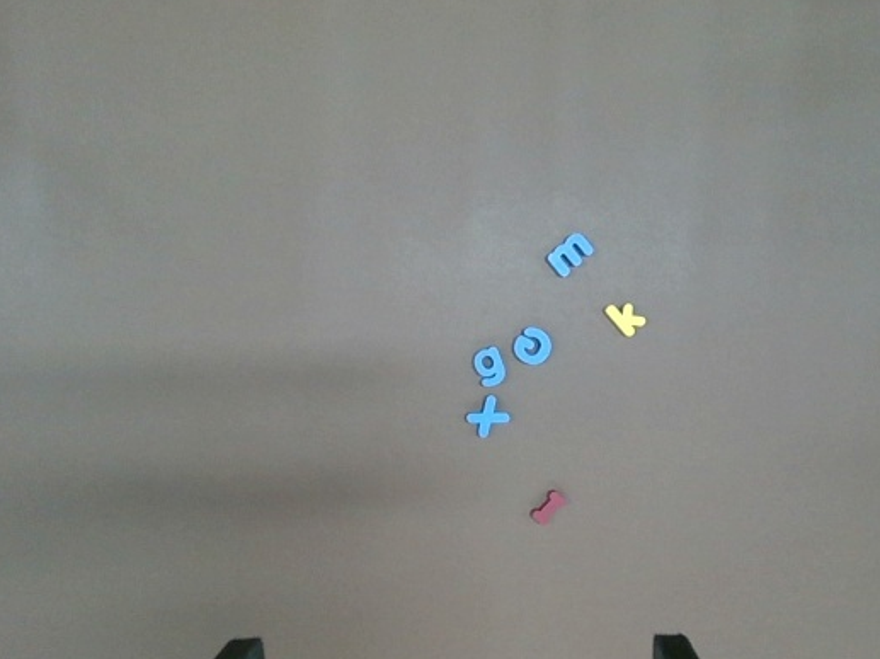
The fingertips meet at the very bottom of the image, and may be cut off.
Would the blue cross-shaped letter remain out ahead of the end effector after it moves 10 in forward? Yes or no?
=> yes
